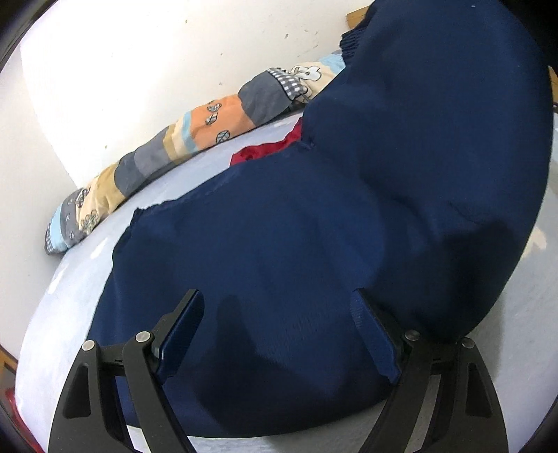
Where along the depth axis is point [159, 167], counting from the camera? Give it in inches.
21.8 inches
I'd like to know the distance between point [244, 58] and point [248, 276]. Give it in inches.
45.1 inches
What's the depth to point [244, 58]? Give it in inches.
31.8 inches
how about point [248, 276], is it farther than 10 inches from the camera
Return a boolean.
false
